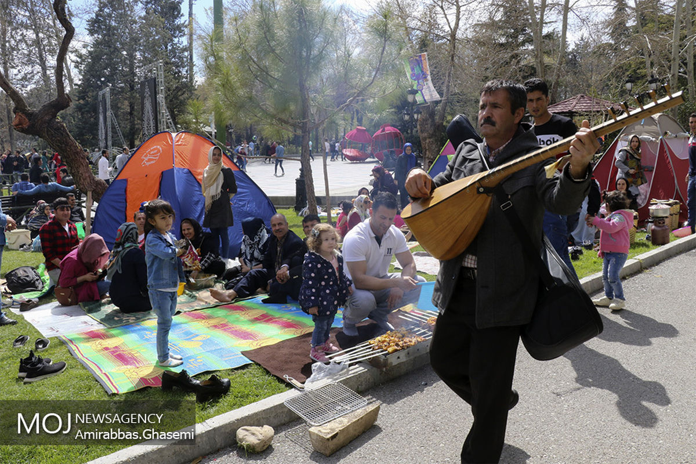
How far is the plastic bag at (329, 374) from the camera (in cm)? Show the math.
Opposite edges: (304, 384), (349, 368)
True size ≈ 35.7 cm
Size in the image = √((349 − 304)² + (384 − 368)²) = 48 px
Focal length ≈ 540 px
Depth = focal length × true size ÷ size in the image = 540 × 35.7 ÷ 48 = 401.6 cm
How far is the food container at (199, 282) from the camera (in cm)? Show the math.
Opposite edges: (187, 283), (216, 278)
True size ≈ 40.7 cm
Size in the image = √((216 − 187)² + (283 − 278)²) = 29 px
Depth = focal length × true size ÷ size in the image = 540 × 40.7 ÷ 29 = 757.9 cm
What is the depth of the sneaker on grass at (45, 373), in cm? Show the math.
Opposite edges: (24, 378), (66, 365)
True size ≈ 34.9 cm
Size in the image = √((66 − 24)² + (378 − 365)²) = 44 px
Depth = focal length × true size ÷ size in the image = 540 × 34.9 ÷ 44 = 428.3 cm
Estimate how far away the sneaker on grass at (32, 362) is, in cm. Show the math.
Opposite edges: (17, 377), (50, 358)
True size ≈ 29.9 cm
Size in the image = √((50 − 17)² + (377 − 358)²) = 38 px
Depth = focal length × true size ÷ size in the image = 540 × 29.9 ÷ 38 = 424.9 cm
